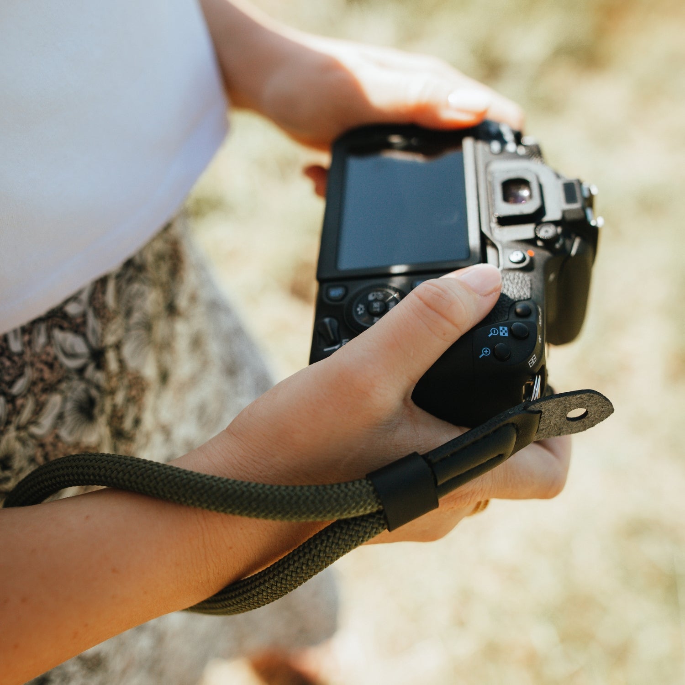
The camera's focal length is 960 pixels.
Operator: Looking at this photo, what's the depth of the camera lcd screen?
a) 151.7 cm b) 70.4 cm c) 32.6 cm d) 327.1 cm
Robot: c
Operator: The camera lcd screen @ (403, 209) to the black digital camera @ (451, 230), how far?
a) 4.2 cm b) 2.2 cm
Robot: b
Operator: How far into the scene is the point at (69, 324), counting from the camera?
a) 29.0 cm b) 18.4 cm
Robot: a
